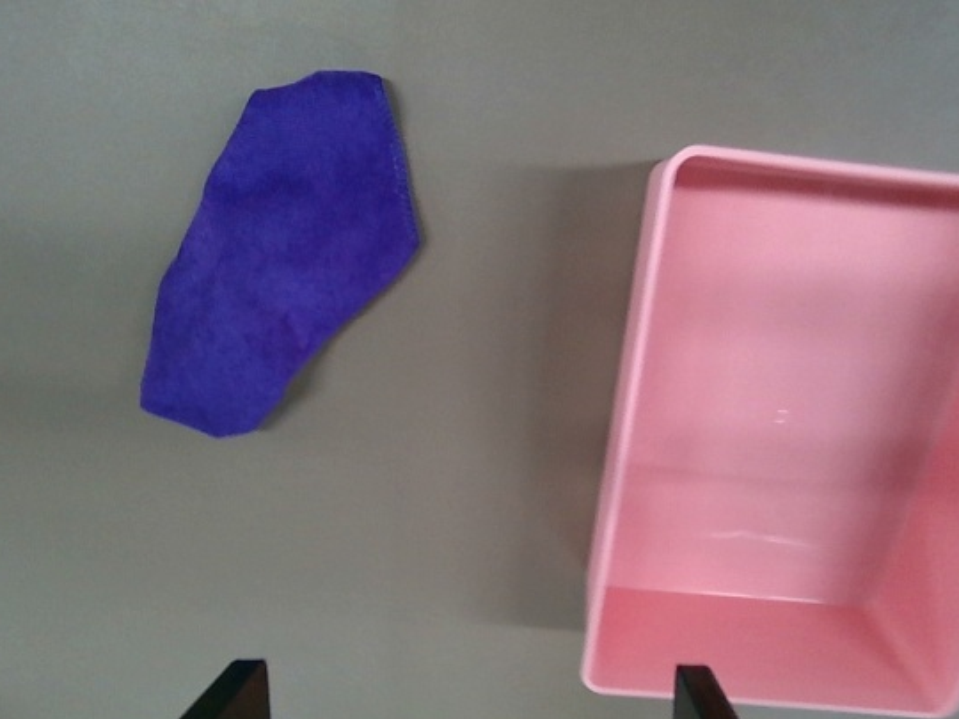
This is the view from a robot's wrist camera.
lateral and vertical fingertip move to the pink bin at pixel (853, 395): right 23.0cm, up 4.8cm
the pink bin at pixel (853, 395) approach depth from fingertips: 29.2cm
